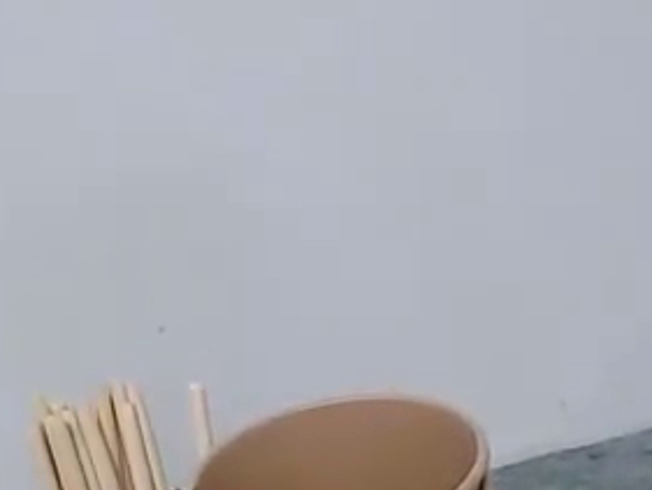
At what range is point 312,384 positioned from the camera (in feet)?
1.89

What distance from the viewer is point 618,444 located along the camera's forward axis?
2.095 feet

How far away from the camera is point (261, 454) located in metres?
0.28

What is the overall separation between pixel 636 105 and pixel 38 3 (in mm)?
324

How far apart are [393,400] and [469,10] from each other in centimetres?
31.3

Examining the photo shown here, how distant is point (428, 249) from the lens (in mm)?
576

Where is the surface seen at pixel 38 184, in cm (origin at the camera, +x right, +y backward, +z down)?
(-13.8, -50.1, -2.9)

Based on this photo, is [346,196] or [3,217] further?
[346,196]

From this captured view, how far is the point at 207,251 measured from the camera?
536 millimetres

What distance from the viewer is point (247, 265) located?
0.55m

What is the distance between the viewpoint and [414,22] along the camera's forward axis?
0.54 m

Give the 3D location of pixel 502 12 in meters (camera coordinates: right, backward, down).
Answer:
(0.090, -0.553, -0.119)

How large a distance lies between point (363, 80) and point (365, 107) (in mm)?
14

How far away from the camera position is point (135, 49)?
1.637 ft

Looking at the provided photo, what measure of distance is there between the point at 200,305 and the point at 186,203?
5.5cm

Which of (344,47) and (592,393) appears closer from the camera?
(344,47)

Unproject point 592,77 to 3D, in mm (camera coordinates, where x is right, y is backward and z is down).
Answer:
(144, -579, -90)

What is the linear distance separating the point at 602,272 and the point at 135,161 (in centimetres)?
28.0

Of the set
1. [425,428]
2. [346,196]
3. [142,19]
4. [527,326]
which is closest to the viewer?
[425,428]

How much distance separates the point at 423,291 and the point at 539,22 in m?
0.15

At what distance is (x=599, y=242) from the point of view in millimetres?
609

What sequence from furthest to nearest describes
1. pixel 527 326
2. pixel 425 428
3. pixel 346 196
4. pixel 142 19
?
1. pixel 527 326
2. pixel 346 196
3. pixel 142 19
4. pixel 425 428

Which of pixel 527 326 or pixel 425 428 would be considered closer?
pixel 425 428
